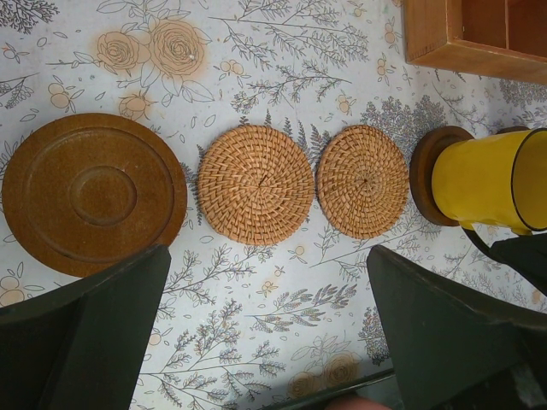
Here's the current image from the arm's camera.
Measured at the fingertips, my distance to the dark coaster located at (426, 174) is 253 millimetres.
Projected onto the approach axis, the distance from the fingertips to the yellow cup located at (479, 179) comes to 123 millimetres.
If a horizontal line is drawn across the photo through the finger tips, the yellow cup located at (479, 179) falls above it.
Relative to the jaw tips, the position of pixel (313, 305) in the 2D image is lower.
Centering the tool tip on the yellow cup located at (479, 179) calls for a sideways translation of 182 millimetres right.
